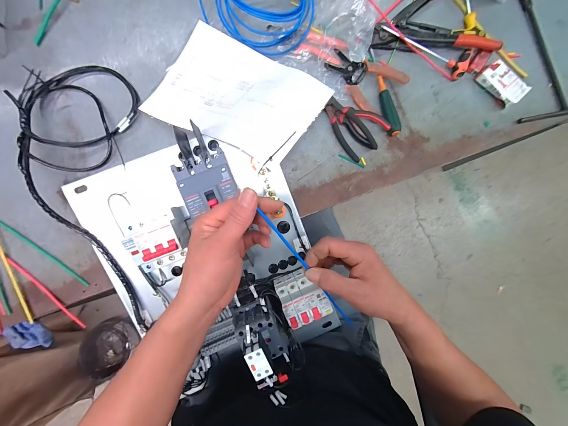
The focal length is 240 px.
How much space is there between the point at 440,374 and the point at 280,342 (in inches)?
8.12

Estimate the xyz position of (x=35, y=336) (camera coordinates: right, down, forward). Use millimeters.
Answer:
(-495, 246, 477)

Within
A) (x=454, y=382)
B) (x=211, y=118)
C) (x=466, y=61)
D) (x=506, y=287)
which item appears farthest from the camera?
(x=506, y=287)

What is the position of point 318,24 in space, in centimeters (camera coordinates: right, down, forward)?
(6.5, -35.7, 45.5)

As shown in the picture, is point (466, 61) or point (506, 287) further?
point (506, 287)

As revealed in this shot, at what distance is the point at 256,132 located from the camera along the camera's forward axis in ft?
1.274

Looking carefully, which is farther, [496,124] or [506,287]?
[506,287]

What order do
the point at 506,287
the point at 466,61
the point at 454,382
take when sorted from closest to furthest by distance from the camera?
the point at 454,382, the point at 466,61, the point at 506,287

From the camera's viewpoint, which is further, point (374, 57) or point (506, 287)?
point (506, 287)

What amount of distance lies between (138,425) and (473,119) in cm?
69.8

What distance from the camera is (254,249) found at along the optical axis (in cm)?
41.7

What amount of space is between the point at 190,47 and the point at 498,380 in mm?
1709

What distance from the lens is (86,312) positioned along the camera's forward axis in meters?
0.938

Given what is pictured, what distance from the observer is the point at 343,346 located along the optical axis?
0.447 m

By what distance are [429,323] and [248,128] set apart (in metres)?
0.376

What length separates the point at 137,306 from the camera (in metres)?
0.394

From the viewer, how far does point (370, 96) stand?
0.471 m

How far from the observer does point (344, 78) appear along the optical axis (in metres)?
0.460

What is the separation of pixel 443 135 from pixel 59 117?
72.2 centimetres

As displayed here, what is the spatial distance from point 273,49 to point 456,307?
4.035 feet

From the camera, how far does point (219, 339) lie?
0.376 metres

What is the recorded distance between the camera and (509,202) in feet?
3.592

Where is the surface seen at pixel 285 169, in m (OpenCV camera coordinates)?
(0.003, -0.081, 0.444)
